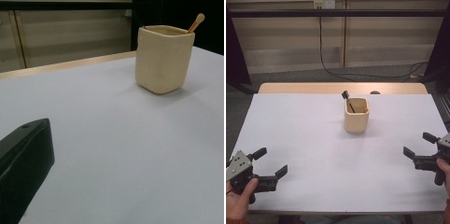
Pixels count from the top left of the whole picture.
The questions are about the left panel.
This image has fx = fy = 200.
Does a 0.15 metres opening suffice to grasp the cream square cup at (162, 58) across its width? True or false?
true
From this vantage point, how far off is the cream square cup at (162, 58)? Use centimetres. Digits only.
33.9
